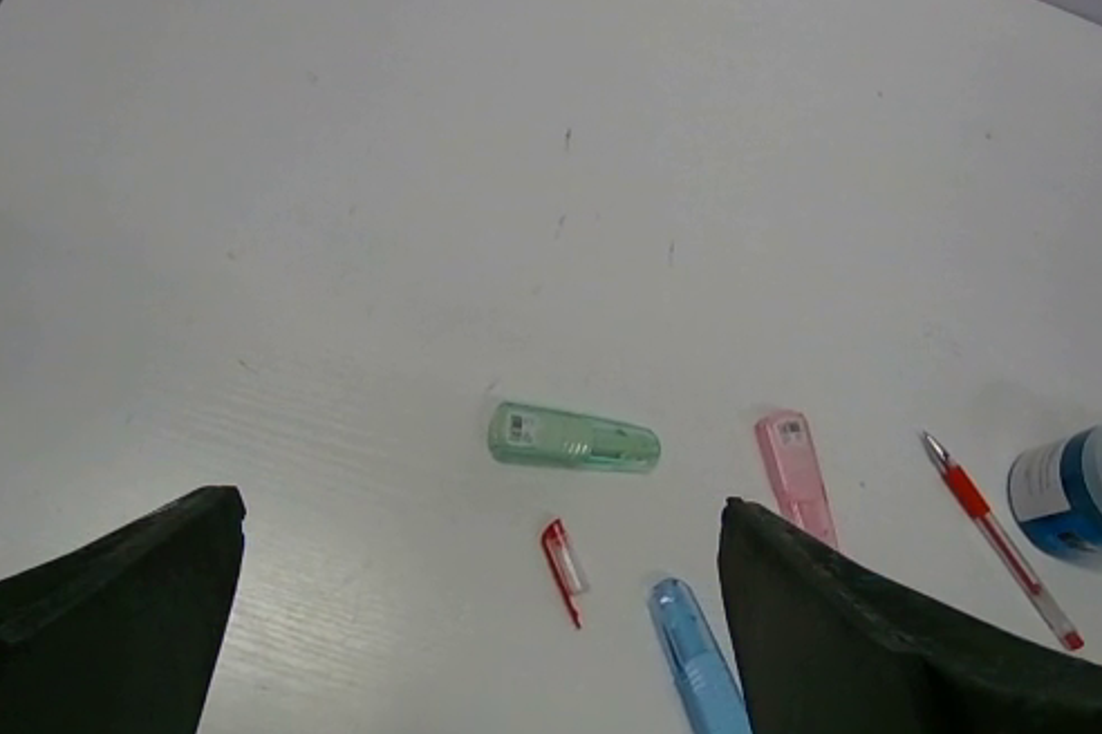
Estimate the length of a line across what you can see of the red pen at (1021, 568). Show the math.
Real span ≈ 13.7 cm
Endpoints: (923, 431), (1078, 648)
Span in the image = √((1078 − 923)² + (648 − 431)²) = 267 px
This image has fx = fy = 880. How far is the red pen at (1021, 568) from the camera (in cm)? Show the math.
Depth = focal length × real span ÷ span in the image = 880 × 13.7 ÷ 267 = 45.2 cm
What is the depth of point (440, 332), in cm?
43.3
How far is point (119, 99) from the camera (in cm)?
43.3
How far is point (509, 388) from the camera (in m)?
0.433
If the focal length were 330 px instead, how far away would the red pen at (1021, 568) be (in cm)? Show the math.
Depth = focal length × real span ÷ span in the image = 330 × 13.7 ÷ 267 = 16.9 cm
